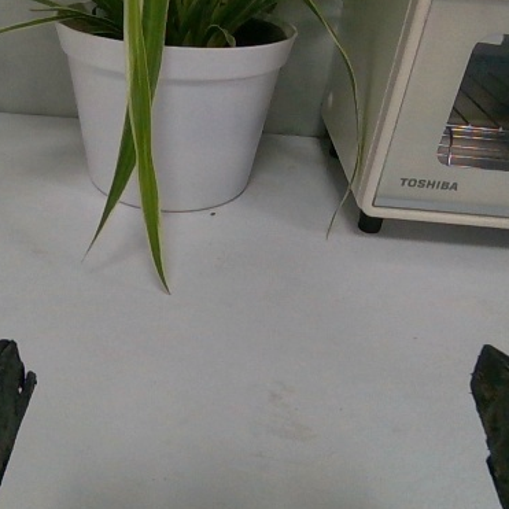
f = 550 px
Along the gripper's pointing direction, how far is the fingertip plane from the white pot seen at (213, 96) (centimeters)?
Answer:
29.2cm.
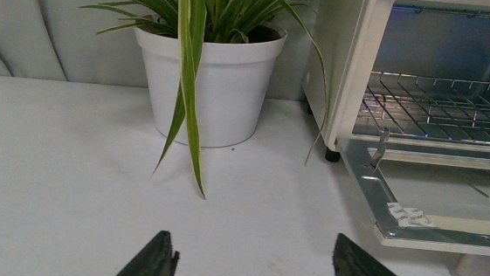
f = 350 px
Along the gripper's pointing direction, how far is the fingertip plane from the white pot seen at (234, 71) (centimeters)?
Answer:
29.4cm.
